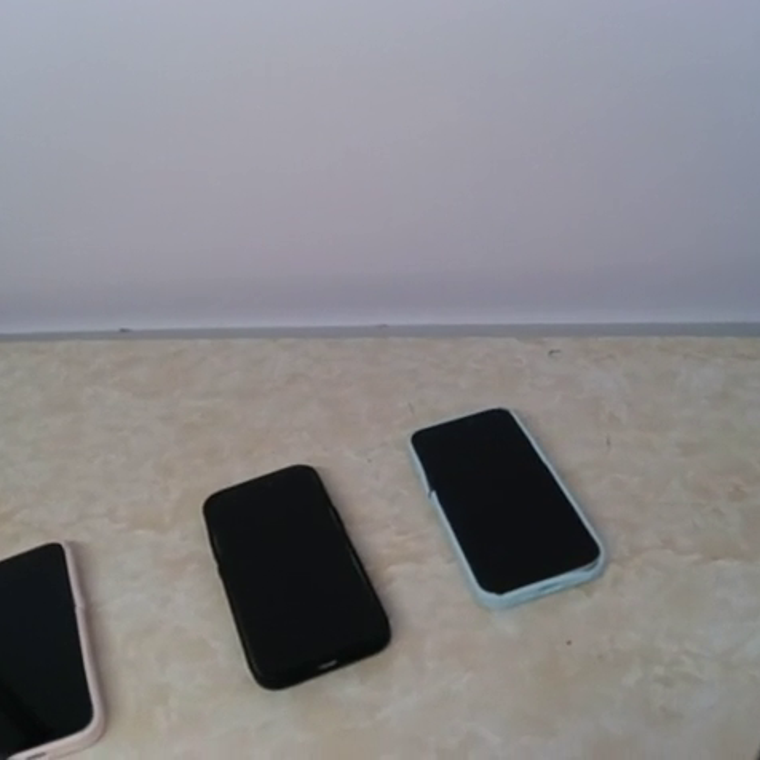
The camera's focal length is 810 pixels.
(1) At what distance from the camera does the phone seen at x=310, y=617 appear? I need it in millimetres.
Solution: Roughly 420 millimetres.
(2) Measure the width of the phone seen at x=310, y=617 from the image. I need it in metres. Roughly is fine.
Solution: Something like 0.08 metres.
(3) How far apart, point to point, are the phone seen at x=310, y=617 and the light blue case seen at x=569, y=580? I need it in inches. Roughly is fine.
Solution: It comes to 5 inches.
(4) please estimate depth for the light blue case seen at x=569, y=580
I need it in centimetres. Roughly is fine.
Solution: The camera is 42 centimetres from the light blue case seen at x=569, y=580.
